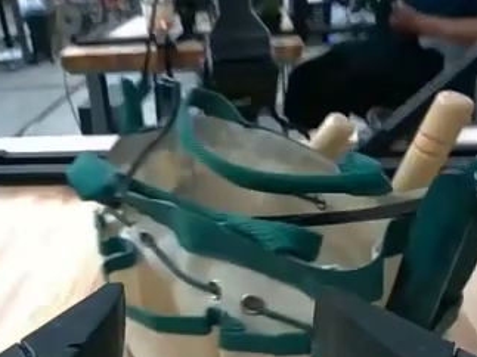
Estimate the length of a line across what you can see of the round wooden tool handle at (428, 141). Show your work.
True size ≈ 1.6 cm
Edges: (416, 135), (448, 152)
Size in the image = √((448 - 416)² + (152 - 135)²) = 36 px
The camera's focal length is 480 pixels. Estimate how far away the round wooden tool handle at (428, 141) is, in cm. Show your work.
Depth = focal length × true size / size in the image = 480 × 1.6 / 36 = 21.3 cm
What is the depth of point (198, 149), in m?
0.247
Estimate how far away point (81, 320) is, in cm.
8.5
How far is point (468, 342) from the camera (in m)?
0.328
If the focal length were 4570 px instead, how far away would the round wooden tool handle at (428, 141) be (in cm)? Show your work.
Depth = focal length × true size / size in the image = 4570 × 1.6 / 36 = 203.1 cm
